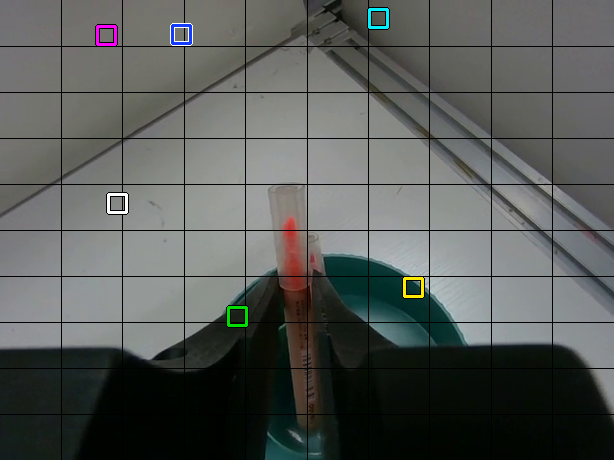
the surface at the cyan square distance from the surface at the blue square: 9 inches.
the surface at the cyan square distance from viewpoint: 18 inches.
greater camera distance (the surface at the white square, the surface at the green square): The surface at the white square.
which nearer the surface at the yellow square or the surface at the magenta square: The surface at the yellow square.
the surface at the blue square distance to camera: 17 inches.
